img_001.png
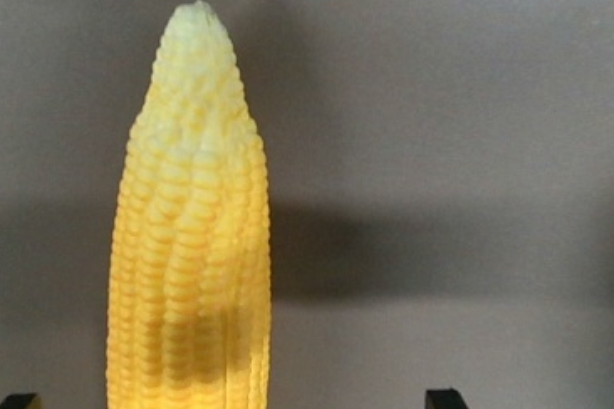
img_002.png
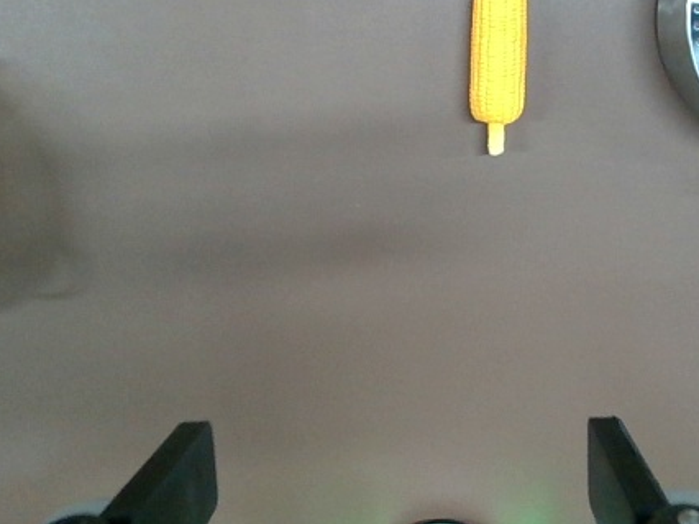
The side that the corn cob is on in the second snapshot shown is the right.
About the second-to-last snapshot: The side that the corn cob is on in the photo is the left.
